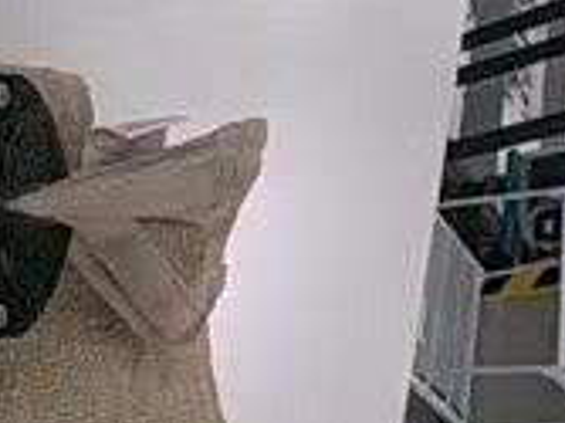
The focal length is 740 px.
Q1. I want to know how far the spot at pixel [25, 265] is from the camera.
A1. 7.9 inches

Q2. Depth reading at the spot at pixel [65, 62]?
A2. 12.2 inches

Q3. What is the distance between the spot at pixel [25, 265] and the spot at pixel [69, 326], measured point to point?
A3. 2.5 inches

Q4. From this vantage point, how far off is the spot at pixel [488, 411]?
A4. 82.8 inches

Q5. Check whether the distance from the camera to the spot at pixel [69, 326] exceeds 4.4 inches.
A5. yes

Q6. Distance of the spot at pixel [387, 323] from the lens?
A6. 18.2 inches

